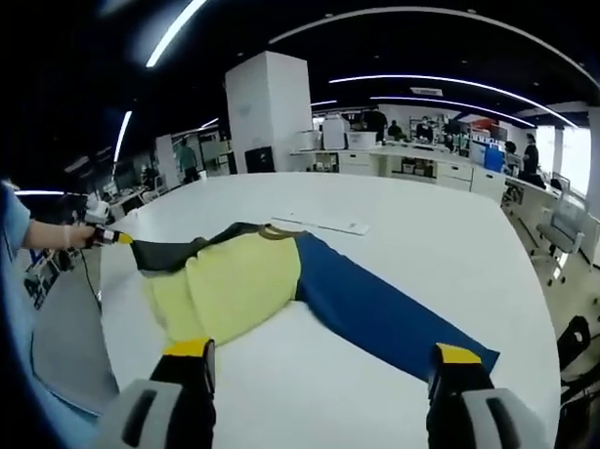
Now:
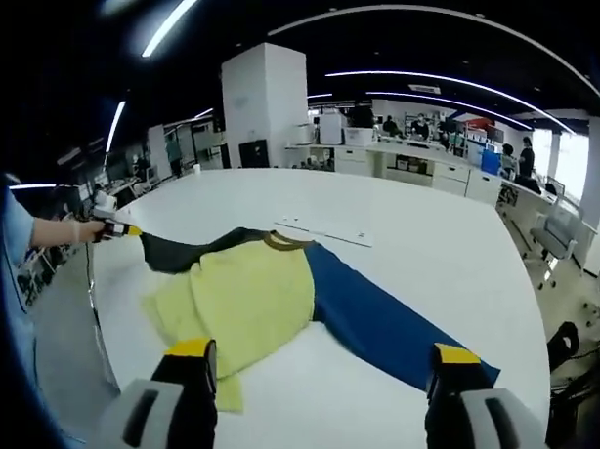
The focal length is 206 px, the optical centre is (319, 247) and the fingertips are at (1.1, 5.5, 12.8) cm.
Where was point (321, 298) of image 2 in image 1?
[307, 280]
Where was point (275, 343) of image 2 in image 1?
[258, 320]
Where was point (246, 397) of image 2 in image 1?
[225, 372]
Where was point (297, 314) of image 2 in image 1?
[283, 295]
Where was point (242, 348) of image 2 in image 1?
[227, 326]
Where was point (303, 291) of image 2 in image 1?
[290, 274]
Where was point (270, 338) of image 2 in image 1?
[254, 316]
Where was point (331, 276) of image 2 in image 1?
[320, 262]
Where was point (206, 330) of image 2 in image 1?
[200, 318]
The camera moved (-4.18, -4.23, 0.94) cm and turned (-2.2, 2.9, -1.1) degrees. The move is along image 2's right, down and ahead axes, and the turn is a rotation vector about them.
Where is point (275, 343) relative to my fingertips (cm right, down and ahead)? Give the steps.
In image 1: (258, 320)
Lens distortion: too large to triangulate
Depth: about 26.4 cm
Right of the camera: about -6.2 cm
Down from the camera: about 13.4 cm
Offset = (right, down, depth) - fingertips = (-6.2, 13.4, 26.4) - (1.1, 5.5, 12.8) = (-7.3, 7.9, 13.6) cm
If I closed now, would that point be between the fingertips? no
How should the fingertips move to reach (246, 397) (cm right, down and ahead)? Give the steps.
In image 1: (225, 372)
Lens distortion: too large to triangulate
Depth: about 19.7 cm
Right of the camera: about -9.1 cm
Down from the camera: about 18.9 cm
Offset = (right, down, depth) - fingertips = (-9.1, 18.9, 19.7) - (1.1, 5.5, 12.8) = (-10.2, 13.4, 6.9) cm
If I closed now, would that point be between the fingertips? no
